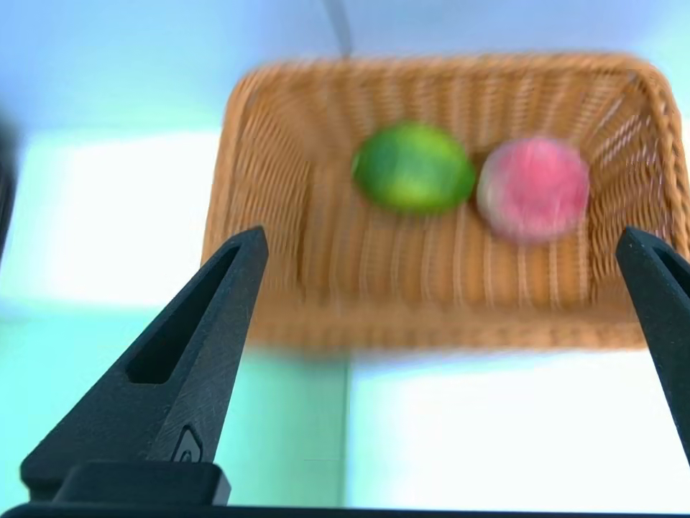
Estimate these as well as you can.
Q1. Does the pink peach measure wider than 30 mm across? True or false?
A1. True.

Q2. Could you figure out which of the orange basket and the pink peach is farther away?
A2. orange basket

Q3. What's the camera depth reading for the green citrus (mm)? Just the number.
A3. 311

